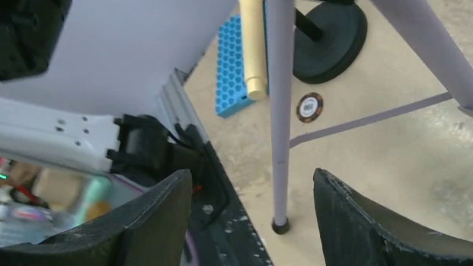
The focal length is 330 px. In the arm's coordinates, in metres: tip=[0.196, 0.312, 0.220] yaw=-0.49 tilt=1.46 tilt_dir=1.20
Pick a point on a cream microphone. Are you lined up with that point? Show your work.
Cream microphone: pixel (251, 40)
Spot straight below the gripper: (429, 265)
Offset right in the image ≈ -0.124 m
Offset up in the image ≈ 0.310 m
Image right, in the arm's axes = (cos(yaw), sin(yaw)) = (cos(-0.49), sin(-0.49)) = (0.882, -0.471)
Image up, in the arm's axes = (-sin(yaw), cos(yaw)) = (0.471, 0.882)
Move = offset right * image right + offset up * image up = -0.124 * (0.882, -0.471) + 0.310 * (0.471, 0.882) = (0.037, 0.332) m
Goal = tip + move = (0.196, 0.312) + (0.037, 0.332) = (0.233, 0.644) m
Length of the move = sqrt(0.037^2 + 0.332^2) = 0.334 m
Lined up (within 0.02 m)? 0.334 >= 0.02, so no
